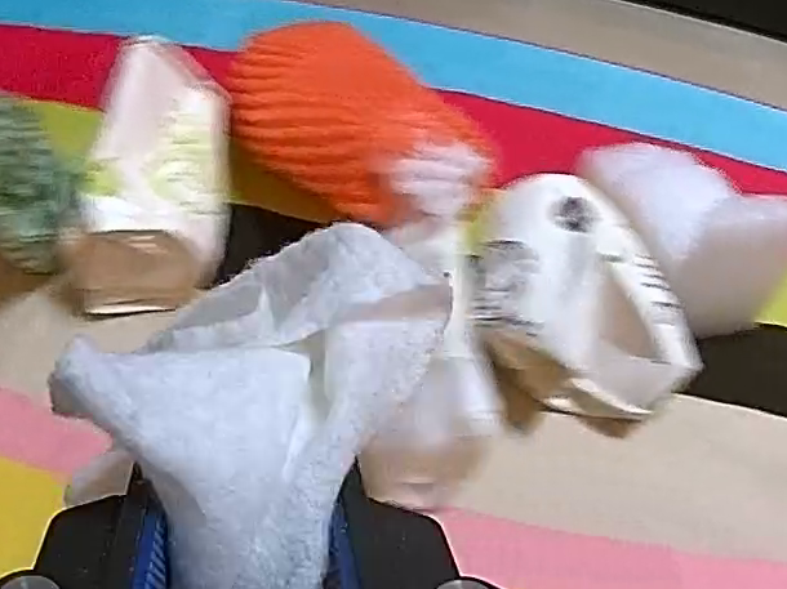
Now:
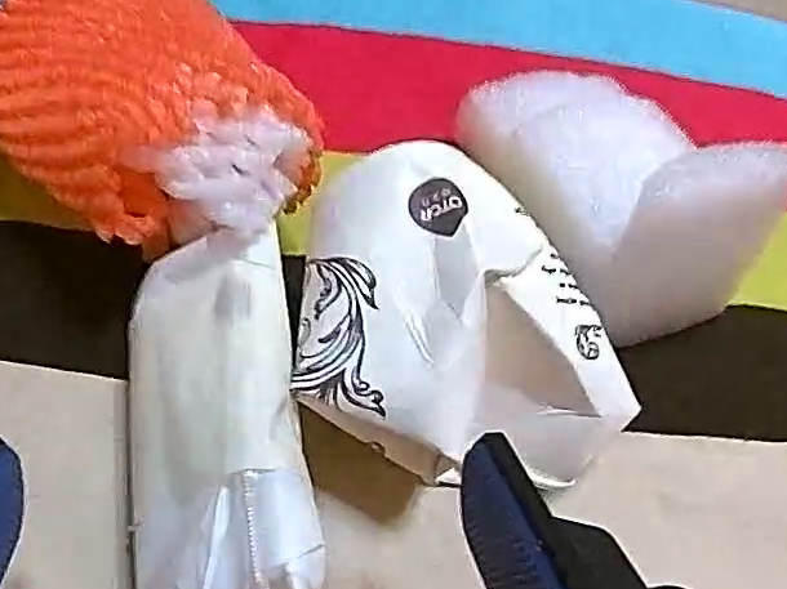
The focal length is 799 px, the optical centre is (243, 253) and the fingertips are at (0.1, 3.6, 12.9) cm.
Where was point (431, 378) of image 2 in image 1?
[565, 318]
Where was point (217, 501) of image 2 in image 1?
[425, 381]
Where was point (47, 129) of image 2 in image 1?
[306, 135]
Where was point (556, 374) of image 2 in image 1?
[643, 333]
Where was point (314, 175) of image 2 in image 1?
[485, 189]
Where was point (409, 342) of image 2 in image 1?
[552, 294]
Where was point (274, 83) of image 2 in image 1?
[462, 125]
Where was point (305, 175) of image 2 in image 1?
[481, 189]
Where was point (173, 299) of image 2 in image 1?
[398, 258]
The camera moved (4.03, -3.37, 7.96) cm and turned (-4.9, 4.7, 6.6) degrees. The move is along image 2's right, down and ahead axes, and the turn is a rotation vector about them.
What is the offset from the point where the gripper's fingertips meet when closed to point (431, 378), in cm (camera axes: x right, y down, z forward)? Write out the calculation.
In image 1: (565, 318)
Lens distortion: large, but it mostly cancels out here
Corrected for the turn = (565, 318) rotated by (4.9, -4.7, -6.6) degrees = (492, 216)
Disparity in y = 216 - 378 = -162 px
Pixels from centre = 216 - 253 = -37 px
Depth = (focal length * move down - pixels from centre * move ahead) / disparity = (799 * (-3.37) - (-37) * 7.96) / (-162) = (-2692.63 - (-294.52)) / (-162) = -2398.11 / (-162) = 14.8 cm
Right of the camera = (x - centre x) * depth / focal length = (431 - 243) * 14.8 / 799 = 3.5 cm
Down from the camera = (y - centre y) * depth / focal length = (378 - 253) * 14.8 / 799 = 2.3 cm
From the fingertips = (right, down, depth) - fingertips = (3.5, 2.3, 14.8) - (0.1, 3.6, 12.9) = (3.4, -1.3, 1.9) cm
Between the fingers? no
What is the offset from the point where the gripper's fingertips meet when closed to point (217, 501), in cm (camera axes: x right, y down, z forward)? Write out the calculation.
In image 1: (425, 381)
Lens distortion: small
Corrected for the turn = (425, 381) rotated by (4.9, -4.7, -6.6) degrees = (365, 293)
Disparity in y = 293 - 501 = -208 px
Pixels from centre = 293 - 253 = 40 px
Depth = (focal length * move down - pixels from centre * move ahead) / disparity = (799 * (-3.37) - 40 * 7.96) / (-208) = (-2692.63 - 318.4) / (-208) = -3011.03 / (-208) = 14.5 cm
Right of the camera ~ -0.5 cm
Down from the camera ~ 4.7 cm
From the fingertips = (right, down, depth) - fingertips = (-0.5, 4.7, 14.5) - (0.1, 3.6, 12.9) = (-0.6, 1.1, 1.6) cm
Between the fingers? maybe
